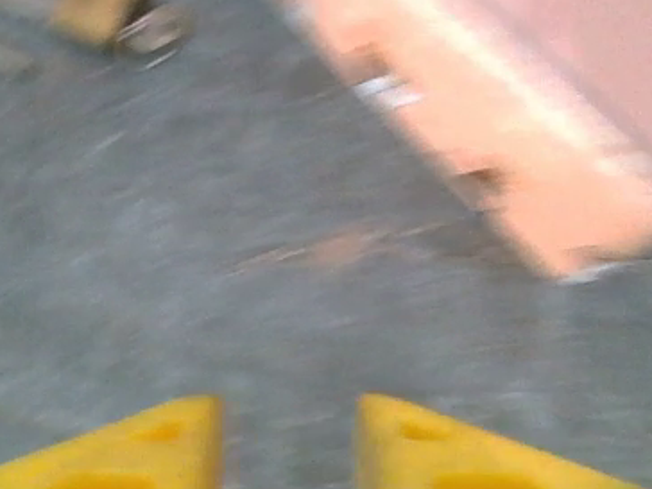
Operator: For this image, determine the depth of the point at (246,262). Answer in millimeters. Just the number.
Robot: 209
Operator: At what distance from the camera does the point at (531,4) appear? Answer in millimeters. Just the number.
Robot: 129
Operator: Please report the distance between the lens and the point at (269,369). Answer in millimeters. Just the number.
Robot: 201
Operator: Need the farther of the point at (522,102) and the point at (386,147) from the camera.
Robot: point at (386,147)
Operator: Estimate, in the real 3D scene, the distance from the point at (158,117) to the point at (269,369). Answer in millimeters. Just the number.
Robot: 87
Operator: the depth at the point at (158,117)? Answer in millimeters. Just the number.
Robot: 221
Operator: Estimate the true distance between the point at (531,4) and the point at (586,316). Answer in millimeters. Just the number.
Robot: 102
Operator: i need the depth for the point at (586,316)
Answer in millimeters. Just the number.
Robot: 200
